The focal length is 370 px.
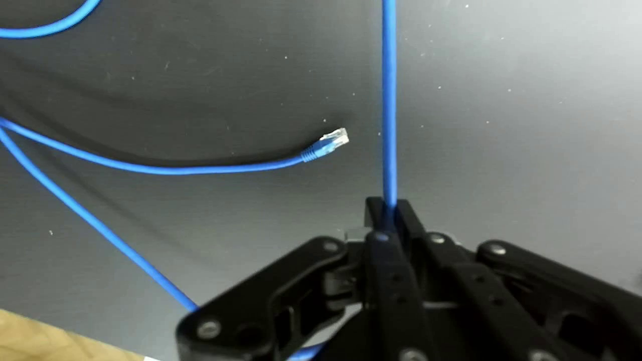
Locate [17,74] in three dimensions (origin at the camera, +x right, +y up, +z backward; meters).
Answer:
(-0.237, 0.084, -0.286)

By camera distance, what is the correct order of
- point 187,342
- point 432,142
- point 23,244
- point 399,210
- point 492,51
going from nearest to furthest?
point 187,342 < point 399,210 < point 492,51 < point 432,142 < point 23,244

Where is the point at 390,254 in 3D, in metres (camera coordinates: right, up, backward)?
(0.021, -0.023, -0.115)

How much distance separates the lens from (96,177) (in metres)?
0.323

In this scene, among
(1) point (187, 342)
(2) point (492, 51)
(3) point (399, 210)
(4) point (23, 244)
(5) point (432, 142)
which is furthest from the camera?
(4) point (23, 244)

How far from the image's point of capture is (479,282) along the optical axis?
97mm

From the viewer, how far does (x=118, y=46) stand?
27.5cm

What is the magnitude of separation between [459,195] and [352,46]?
0.156 metres

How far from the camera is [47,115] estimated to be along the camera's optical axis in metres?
0.299

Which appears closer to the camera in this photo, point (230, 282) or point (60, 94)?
point (60, 94)

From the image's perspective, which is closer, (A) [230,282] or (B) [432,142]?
(B) [432,142]

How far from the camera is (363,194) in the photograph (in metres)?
0.324

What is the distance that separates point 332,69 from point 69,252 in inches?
12.14

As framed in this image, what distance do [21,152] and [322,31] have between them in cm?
27.0

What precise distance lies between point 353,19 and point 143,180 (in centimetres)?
22.2

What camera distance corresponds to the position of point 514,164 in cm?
30.8

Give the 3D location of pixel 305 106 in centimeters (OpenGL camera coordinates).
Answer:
(-1.4, 6.0, -29.2)

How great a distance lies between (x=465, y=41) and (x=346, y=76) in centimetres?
8.9

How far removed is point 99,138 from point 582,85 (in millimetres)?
385

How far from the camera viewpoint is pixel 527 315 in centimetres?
8.3

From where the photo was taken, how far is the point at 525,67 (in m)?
0.275

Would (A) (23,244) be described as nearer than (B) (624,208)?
No

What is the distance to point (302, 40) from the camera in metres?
0.271
